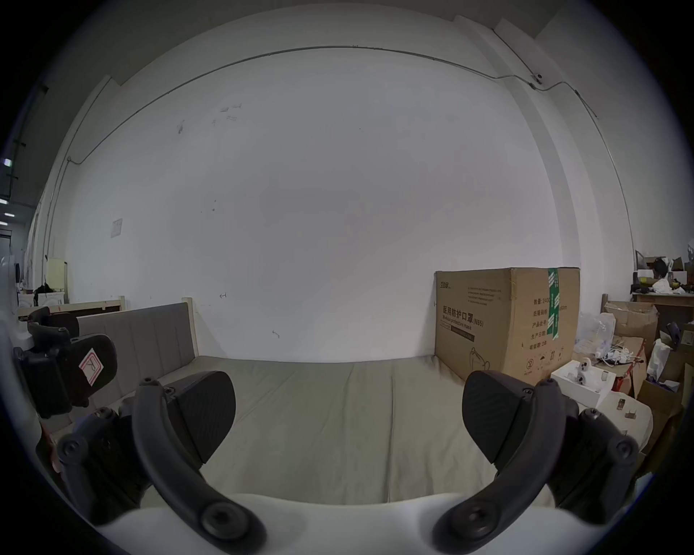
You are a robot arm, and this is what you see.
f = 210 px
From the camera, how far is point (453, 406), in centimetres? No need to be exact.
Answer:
roughly 57 cm
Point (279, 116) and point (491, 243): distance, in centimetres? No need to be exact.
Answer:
roughly 168 cm
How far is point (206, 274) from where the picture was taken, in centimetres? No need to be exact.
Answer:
roughly 109 cm
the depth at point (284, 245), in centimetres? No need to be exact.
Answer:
roughly 110 cm
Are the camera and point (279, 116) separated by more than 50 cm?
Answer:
yep
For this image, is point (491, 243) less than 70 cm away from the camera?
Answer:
nope
